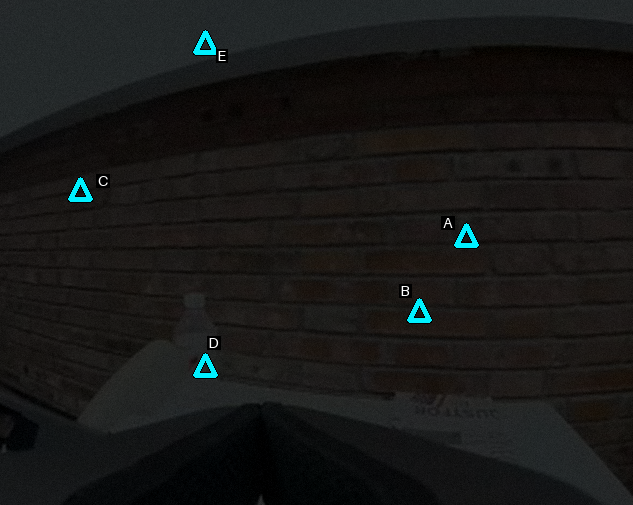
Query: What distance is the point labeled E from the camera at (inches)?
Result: 22
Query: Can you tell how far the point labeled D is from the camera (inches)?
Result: 19
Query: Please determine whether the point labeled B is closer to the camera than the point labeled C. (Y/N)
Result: Y
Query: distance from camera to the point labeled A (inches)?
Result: 24
